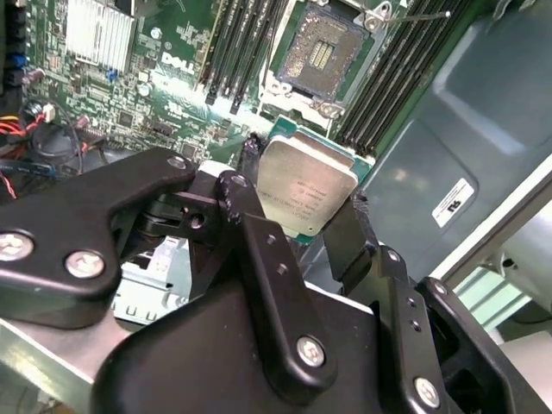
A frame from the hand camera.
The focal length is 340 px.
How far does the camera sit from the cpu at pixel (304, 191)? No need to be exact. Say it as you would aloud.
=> Fifteen centimetres.
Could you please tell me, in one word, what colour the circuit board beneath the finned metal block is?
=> Green
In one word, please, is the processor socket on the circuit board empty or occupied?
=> Empty
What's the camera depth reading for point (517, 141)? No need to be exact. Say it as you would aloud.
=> Eighteen centimetres.
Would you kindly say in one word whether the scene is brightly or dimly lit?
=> Brightly
